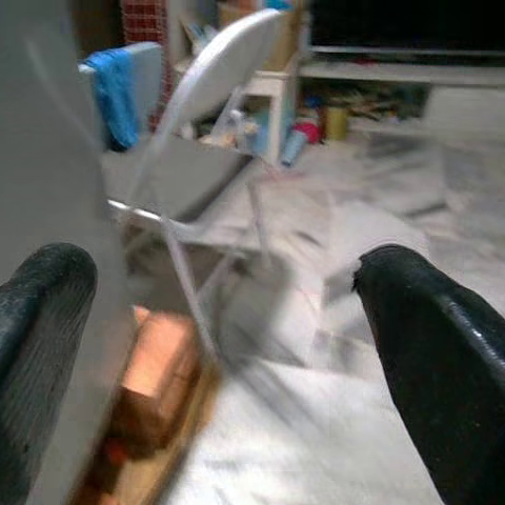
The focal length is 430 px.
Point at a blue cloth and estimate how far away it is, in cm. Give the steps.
Position in the image: (114, 76)
Edge pixels: (104, 51), (134, 143)
Size in the image = √((134 - 104)² + (143 - 51)²) = 97 px
Actual size ≈ 22.5 cm
Distance = focal length × actual size / size in the image = 430 × 22.5 / 97 = 99.7 cm
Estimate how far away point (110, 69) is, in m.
0.97
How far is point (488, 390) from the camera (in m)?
0.06
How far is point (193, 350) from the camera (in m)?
0.93
